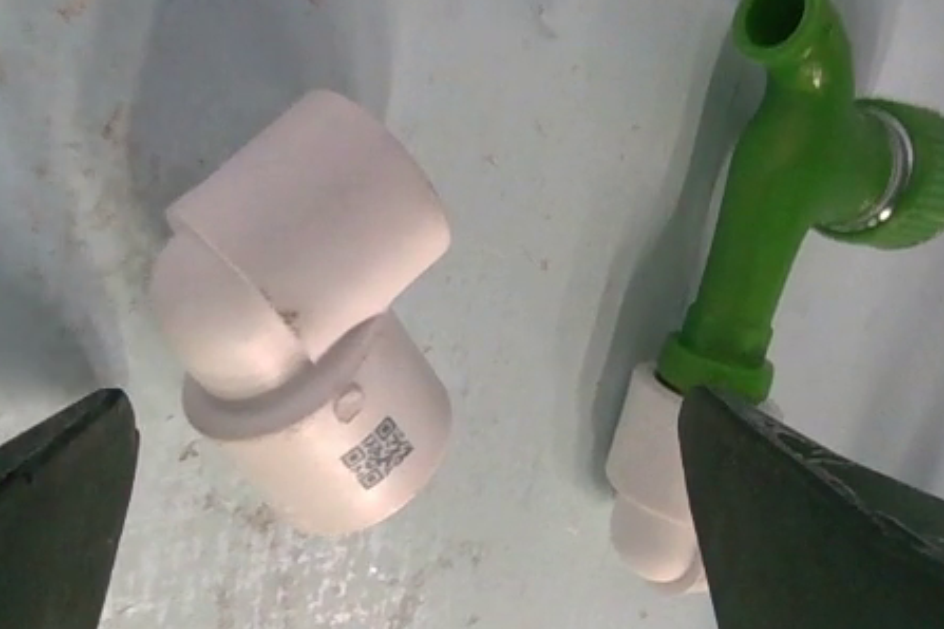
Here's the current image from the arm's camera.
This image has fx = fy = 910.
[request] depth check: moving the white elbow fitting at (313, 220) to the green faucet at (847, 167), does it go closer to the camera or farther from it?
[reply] farther
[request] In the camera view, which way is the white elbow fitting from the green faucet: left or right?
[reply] left
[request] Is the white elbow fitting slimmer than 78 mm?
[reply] yes
